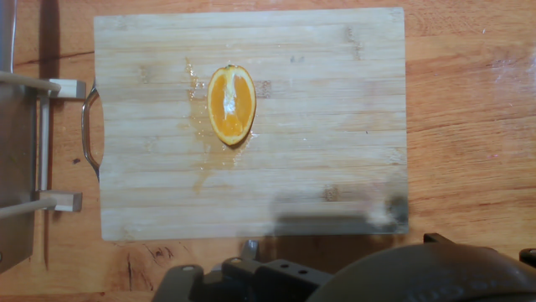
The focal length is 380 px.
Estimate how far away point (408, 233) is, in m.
0.420
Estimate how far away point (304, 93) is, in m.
0.407
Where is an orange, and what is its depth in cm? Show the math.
Position in the image: (231, 100)
Opposite edges: (231, 65), (231, 144)
Size in pixels = 144 - 65 = 79 px
Real size ≈ 7.8 cm
Depth = focal length · real size / size in pixels = 380 · 7.8 / 79 = 37.5 cm
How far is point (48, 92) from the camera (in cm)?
40.2
